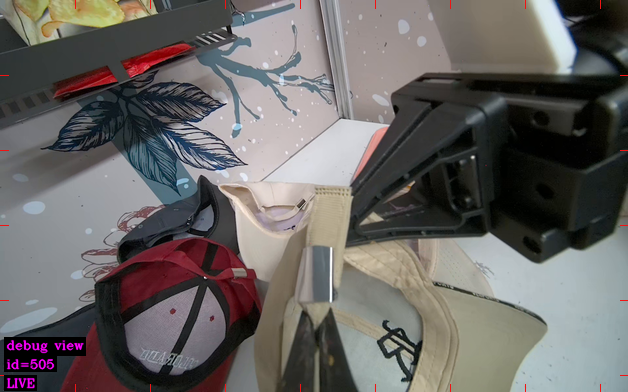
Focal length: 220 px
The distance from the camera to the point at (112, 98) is 17 in.
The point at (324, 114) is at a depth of 33 in.
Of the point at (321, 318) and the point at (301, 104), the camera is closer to the point at (321, 318).
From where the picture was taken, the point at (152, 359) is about 12 in away.
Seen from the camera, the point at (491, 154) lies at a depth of 4 in.
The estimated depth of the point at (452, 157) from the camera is 4 in.
